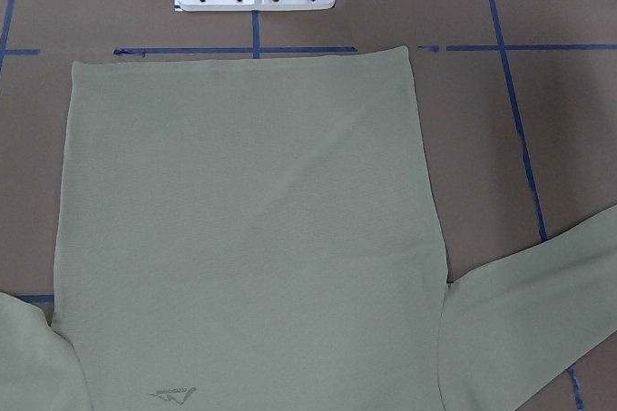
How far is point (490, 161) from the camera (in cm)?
93.5
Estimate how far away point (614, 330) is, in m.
0.831
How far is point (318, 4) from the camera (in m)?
1.027
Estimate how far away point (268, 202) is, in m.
0.879
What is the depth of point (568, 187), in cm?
92.4
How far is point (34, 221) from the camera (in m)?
0.859
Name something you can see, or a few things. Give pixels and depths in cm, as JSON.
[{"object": "olive green long-sleeve shirt", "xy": [247, 320], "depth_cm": 81.3}]
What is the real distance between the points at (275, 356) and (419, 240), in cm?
25.5
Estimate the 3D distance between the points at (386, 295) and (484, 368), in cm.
15.4
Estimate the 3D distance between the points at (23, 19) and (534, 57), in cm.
83.0
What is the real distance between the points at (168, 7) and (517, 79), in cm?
57.7
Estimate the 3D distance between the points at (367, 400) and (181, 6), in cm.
67.8
